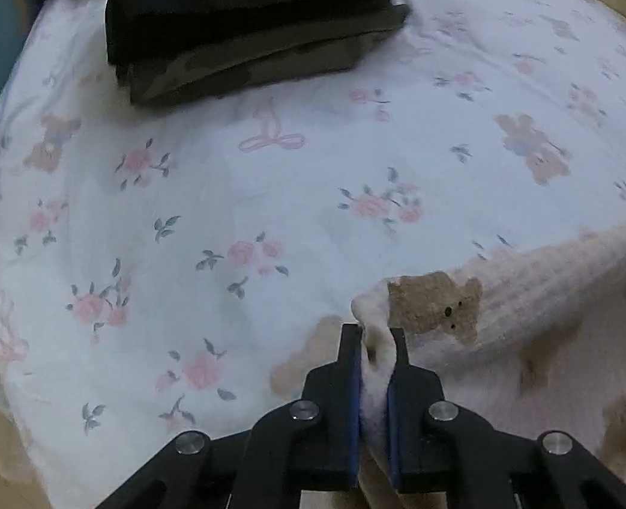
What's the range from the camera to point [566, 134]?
0.26 m.
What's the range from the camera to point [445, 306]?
0.11 m.
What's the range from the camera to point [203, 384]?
0.18 m.
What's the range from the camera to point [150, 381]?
0.18 m.
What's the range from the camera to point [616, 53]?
0.32 m.
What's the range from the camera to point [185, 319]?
0.20 m.
